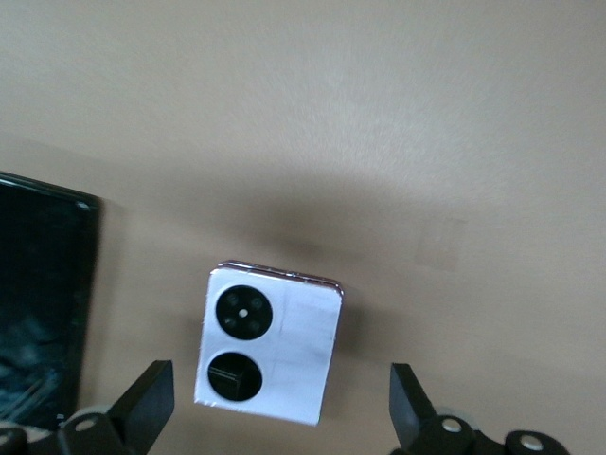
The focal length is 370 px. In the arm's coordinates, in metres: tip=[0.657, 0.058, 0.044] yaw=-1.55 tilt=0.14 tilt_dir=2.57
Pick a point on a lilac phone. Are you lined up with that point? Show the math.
Lilac phone: at (268, 345)
Going straight down, the gripper lands at: (291, 335)
Gap right in the picture ≈ -0.012 m
Gap up in the picture ≈ -0.006 m
Picture right, in the arm's axes = (cos(yaw), sin(yaw)) = (cos(-1.55), sin(-1.55)) = (0.021, -1.000)
Picture up, in the arm's axes = (-sin(yaw), cos(yaw)) = (1.000, 0.021)
Move = gap right × picture right + gap up × picture up = -0.012 × (0.021, -1.000) + (-0.006) × (1.000, 0.021) = (-0.006, 0.012) m
New position = tip + move = (0.657, 0.058) + (-0.006, 0.012) = (0.651, 0.070) m
Distance to move = √((-0.006)² + 0.012²) = 0.013 m
Lined up (within 0.02 m)? 0.013 < 0.02, so yes
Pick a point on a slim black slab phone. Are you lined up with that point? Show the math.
Slim black slab phone: at (44, 313)
Going straight down, the gripper lands at: (291, 335)
Gap right in the picture ≈ -0.150 m
Gap up in the picture ≈ 0.005 m
Picture right, in the arm's axes = (cos(yaw), sin(yaw)) = (cos(-1.55), sin(-1.55)) = (0.021, -1.000)
Picture up, in the arm's axes = (-sin(yaw), cos(yaw)) = (1.000, 0.021)
Move = gap right × picture right + gap up × picture up = -0.150 × (0.021, -1.000) + 0.005 × (1.000, 0.021) = (0.002, 0.150) m
New position = tip + move = (0.657, 0.058) + (0.002, 0.150) = (0.659, 0.208) m
Distance to move = √(0.002² + 0.150²) = 0.150 m
Lined up (within 0.02 m)? 0.150 ≥ 0.02, so no
